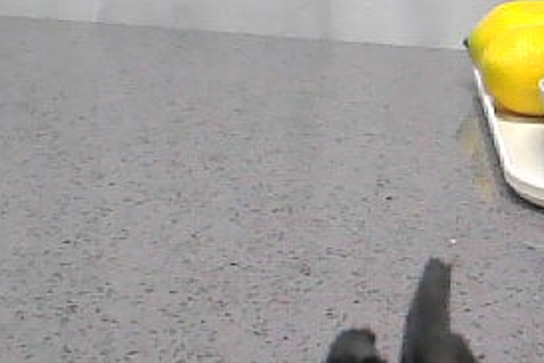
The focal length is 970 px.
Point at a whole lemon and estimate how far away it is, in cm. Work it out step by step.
Location: (521, 54)
Edge pixels: (535, 26), (535, 114)
Apparent size = 114 - 26 = 88 px
Actual size ~ 5.4 cm
Distance from the camera = focal length * actual size / apparent size = 970 * 5.4 / 88 = 59.5 cm
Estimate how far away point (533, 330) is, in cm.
35.1
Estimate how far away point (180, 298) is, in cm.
35.4
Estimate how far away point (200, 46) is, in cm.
73.4
